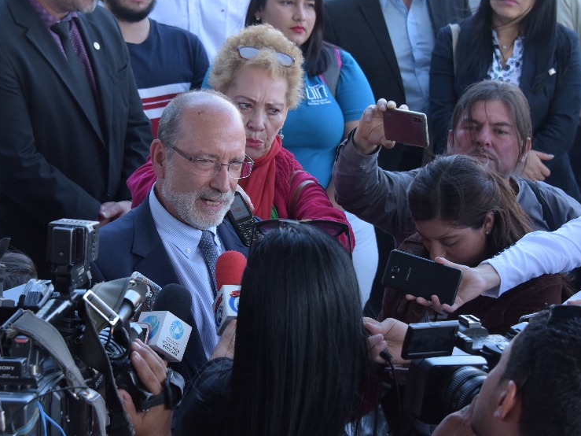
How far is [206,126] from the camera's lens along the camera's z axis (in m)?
3.25

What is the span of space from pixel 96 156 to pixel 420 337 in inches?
92.9

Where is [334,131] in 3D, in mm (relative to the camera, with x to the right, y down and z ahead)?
(212, -420, 4505)

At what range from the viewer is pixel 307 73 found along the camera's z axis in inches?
182

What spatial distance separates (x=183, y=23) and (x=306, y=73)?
3.66 feet

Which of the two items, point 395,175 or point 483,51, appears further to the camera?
point 483,51

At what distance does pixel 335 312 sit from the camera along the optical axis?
86.7 inches

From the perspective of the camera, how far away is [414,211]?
329cm

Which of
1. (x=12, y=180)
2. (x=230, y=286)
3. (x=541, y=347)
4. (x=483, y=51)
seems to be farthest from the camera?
(x=483, y=51)

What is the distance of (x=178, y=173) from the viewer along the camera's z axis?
128 inches

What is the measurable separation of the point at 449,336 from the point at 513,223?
1.11 m

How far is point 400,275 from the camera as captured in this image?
269 centimetres

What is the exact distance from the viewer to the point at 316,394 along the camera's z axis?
2.19 metres

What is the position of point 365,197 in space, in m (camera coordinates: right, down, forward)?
(0.31, -0.09, 3.82)

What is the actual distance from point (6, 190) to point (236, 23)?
2.00 metres

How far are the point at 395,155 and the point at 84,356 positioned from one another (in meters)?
3.22

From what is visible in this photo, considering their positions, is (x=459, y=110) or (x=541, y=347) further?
(x=459, y=110)

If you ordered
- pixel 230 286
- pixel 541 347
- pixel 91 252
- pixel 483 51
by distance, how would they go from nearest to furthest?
pixel 541 347 → pixel 91 252 → pixel 230 286 → pixel 483 51

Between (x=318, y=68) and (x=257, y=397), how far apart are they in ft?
8.98

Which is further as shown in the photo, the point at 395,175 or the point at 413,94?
the point at 413,94

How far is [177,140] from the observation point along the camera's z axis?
328 cm

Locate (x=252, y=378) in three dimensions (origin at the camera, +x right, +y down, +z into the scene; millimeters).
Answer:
(-89, 375, 2183)

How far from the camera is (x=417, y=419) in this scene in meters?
2.45
